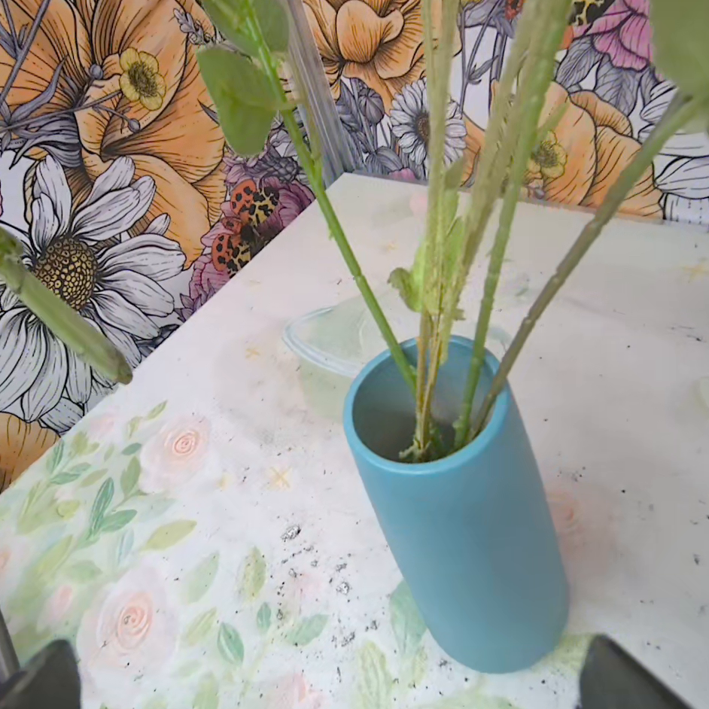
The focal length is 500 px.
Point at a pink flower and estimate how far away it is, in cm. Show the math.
Position in the image: (129, 628)
Opposite edges: (121, 579), (133, 704)
Size in the image = sqrt((133 - 121)**2 + (704 - 579)**2) = 126 px
True size ~ 10.5 cm
Distance from the camera = focal length * true size / size in the image = 500 * 10.5 / 126 = 41.7 cm
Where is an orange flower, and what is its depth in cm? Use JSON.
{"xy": [114, 51], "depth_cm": 59.7}
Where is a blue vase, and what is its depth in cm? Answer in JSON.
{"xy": [460, 509], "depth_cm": 20.5}
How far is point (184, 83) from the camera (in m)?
0.663
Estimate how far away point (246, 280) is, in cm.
73.0
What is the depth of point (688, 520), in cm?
34.6
